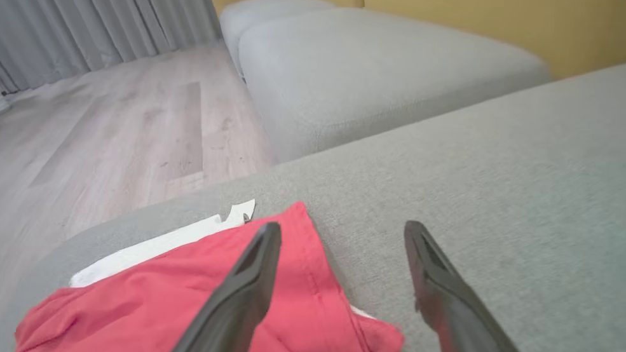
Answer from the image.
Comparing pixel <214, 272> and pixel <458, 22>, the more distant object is pixel <458, 22>.
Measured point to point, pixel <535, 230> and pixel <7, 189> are 1.81 metres apart.
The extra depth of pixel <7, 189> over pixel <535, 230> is 1.12 metres.
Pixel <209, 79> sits 2.11 metres from the camera.
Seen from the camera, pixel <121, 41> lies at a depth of 3.03 metres.
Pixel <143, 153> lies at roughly 1.38 metres from the camera.
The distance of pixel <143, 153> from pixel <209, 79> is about 0.90 metres.
